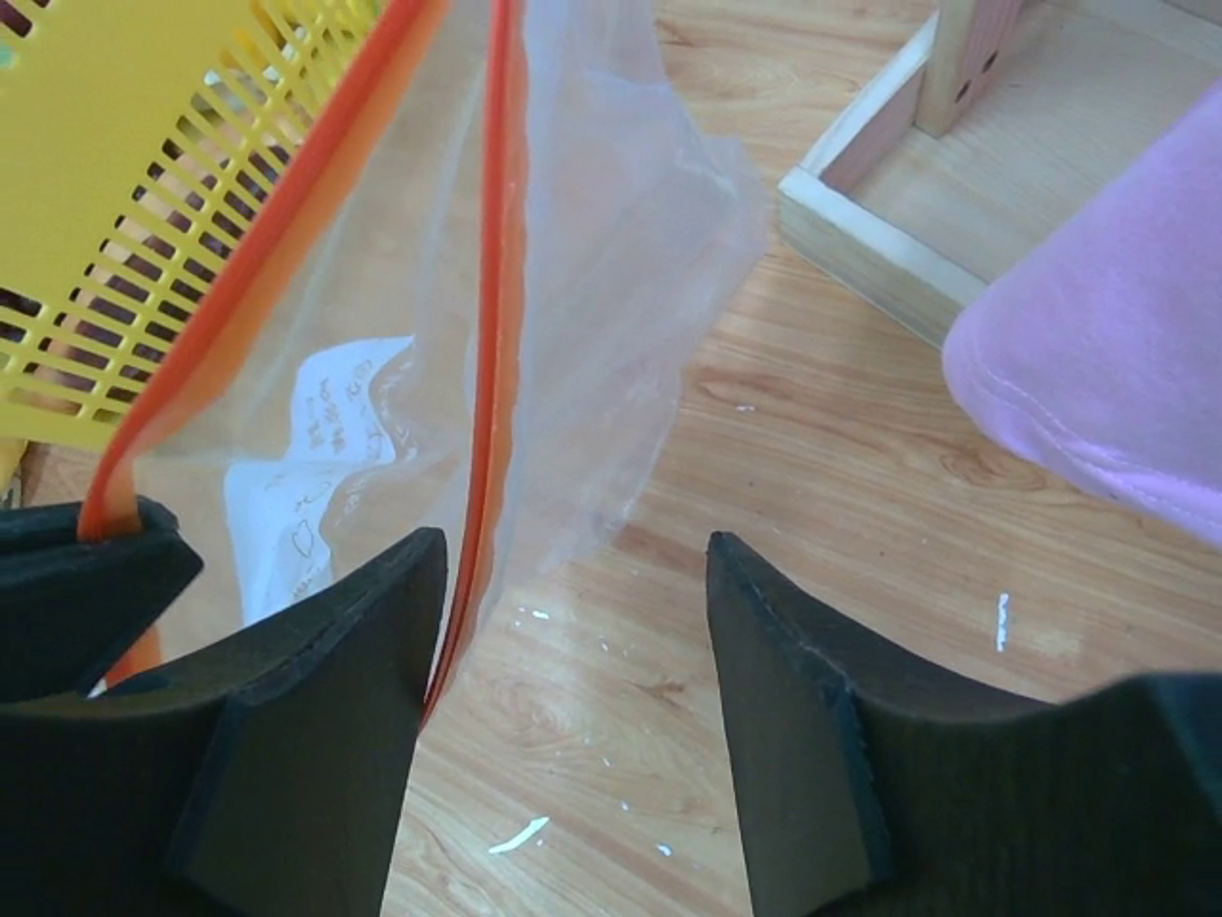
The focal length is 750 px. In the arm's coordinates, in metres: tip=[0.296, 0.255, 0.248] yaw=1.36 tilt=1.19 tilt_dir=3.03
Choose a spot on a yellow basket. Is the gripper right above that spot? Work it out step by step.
Yellow basket: pixel (155, 115)
Where the gripper would land: (704, 634)
Error right in the picture: about -0.256 m
Error up in the picture: about 0.254 m
Picture right, in the arm's axes = (cos(yaw), sin(yaw)) = (cos(1.36), sin(1.36)) = (0.209, 0.978)
Picture up, in the arm's axes = (-sin(yaw), cos(yaw)) = (-0.978, 0.209)
Move = error right * picture right + error up * picture up = -0.256 * (0.209, 0.978) + 0.254 * (-0.978, 0.209) = (-0.302, -0.197) m
New position = tip + move = (0.296, 0.255) + (-0.302, -0.197) = (-0.006, 0.058) m
Distance to move = sqrt((-0.302)^2 + (-0.197)^2) = 0.361 m
Lined up (within 0.02 m)? 0.361 >= 0.02, so no
